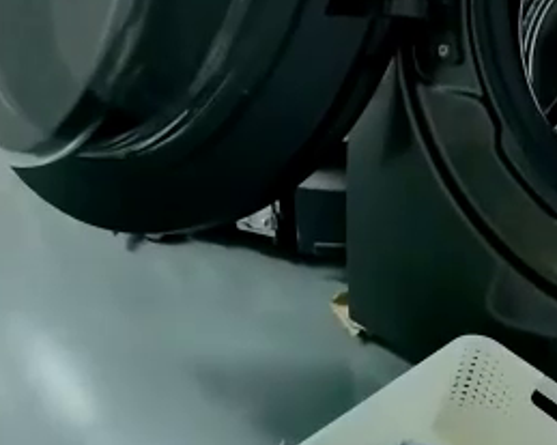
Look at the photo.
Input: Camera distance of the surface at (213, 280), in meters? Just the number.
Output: 0.722
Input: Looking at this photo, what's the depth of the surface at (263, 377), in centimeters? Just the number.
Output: 47.6
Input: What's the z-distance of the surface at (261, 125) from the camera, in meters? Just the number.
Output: 0.295
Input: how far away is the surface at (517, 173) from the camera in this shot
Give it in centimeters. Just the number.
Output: 23.7
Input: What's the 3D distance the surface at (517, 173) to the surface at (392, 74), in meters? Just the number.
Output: 0.141
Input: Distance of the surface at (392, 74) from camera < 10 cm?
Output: no
